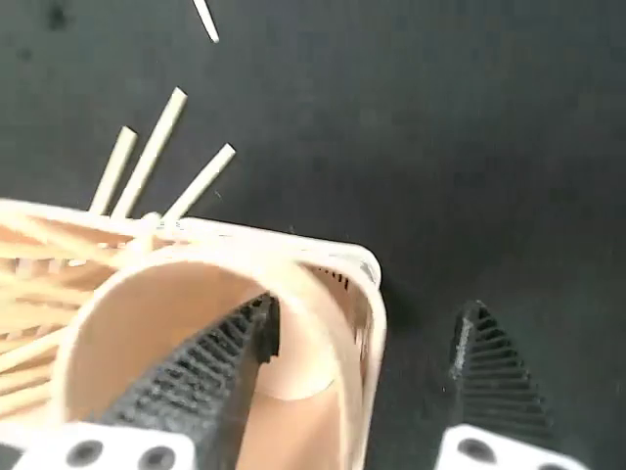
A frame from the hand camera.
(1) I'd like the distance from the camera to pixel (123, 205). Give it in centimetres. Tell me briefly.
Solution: Maybe 28.7 cm.
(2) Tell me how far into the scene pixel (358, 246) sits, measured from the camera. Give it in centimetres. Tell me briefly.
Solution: Roughly 27.3 cm from the viewpoint.
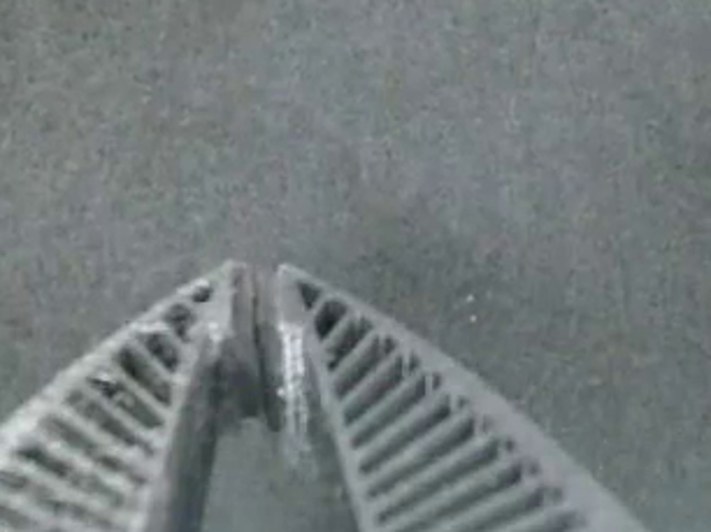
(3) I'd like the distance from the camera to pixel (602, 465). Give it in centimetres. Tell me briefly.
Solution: Maybe 17.3 cm.
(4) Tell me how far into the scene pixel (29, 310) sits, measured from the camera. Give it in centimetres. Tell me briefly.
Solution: Roughly 16.3 cm from the viewpoint.
